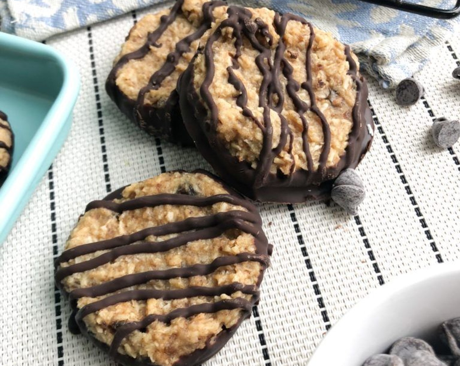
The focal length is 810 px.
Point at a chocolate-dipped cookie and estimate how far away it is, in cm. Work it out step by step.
Position in the image: (276, 106)
Edge pixels: (212, 30), (336, 175)
Apparent span = √((336 - 212)² + (175 - 30)²) = 191 px
True span ≈ 6.0 cm
Depth = focal length · true span / apparent span = 810 · 6.0 / 191 = 25.4 cm
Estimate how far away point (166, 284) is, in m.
0.24
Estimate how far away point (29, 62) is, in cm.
28.5
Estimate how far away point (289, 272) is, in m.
0.26
